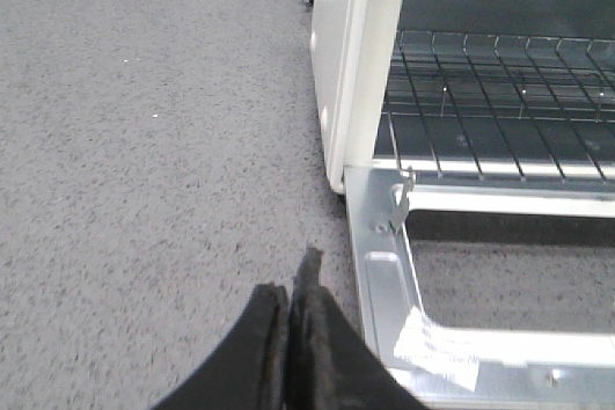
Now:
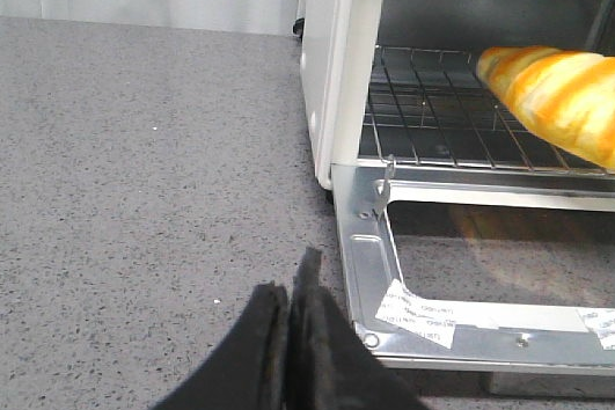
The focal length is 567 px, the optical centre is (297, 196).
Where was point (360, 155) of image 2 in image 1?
[376, 155]
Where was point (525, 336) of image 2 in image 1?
[555, 373]
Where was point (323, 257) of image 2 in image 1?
[335, 267]
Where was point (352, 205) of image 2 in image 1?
[367, 216]
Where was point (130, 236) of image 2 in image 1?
[130, 246]
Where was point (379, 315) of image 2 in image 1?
[397, 353]
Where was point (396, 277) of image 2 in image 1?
[415, 304]
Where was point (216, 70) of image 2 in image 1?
[219, 43]
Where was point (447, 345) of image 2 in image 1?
[471, 387]
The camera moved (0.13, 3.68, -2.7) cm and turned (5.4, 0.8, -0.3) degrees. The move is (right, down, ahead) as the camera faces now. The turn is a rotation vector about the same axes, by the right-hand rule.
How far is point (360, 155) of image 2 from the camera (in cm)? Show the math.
In image 1: (376, 155)
Lens distortion: small
With the camera's turn undone = (376, 155) rotated by (-5.4, -0.8, 0.3) degrees = (368, 209)
Disparity in y = 209 - 155 = 54 px
Pixels from centre = 209 - 196 = 13 px
Depth = (focal length * move down - pixels from centre * move ahead) / disparity = (567 * 3.68 - 13 * (-2.7)) / 54 = (2086.56 - (-35.1)) / 54 = 2121.66 / 54 = 39.3 cm
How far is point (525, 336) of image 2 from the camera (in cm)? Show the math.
In image 1: (555, 373)
Lens distortion: small
With the camera's turn undone = (555, 373) rotated by (-5.4, -0.8, 0.3) degrees = (553, 434)
Disparity in y = 434 - 336 = 98 px
Pixels from centre = 434 - 196 = 238 px
Depth = (focal length * move down - pixels from centre * move ahead) / disparity = (567 * 3.68 - 238 * (-2.7)) / 98 = (2086.56 - (-642.6)) / 98 = 2729.16 / 98 = 27.8 cm
